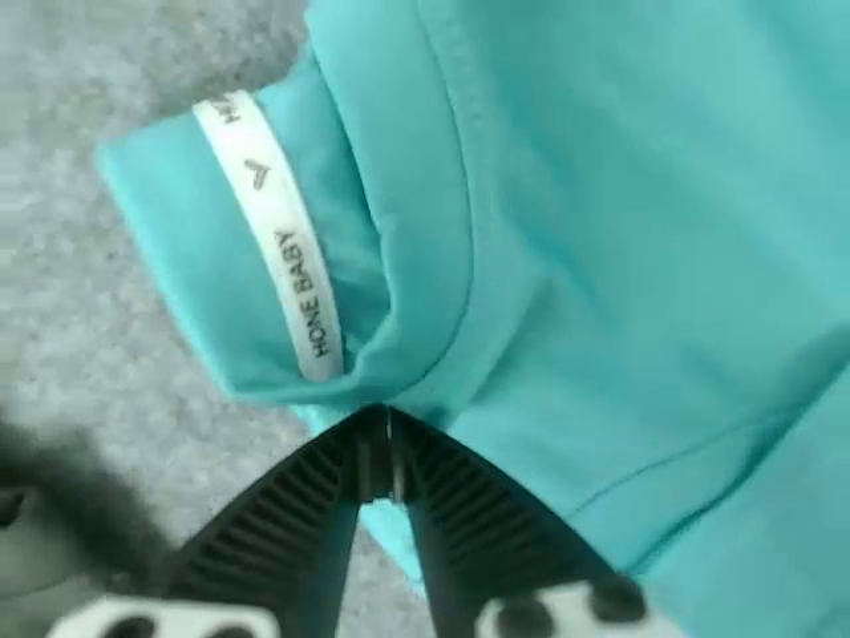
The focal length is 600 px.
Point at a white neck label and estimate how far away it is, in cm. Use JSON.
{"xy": [272, 239], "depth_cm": 10.6}
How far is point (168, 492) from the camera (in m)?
0.151
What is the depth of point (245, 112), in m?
0.105
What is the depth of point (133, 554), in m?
0.155
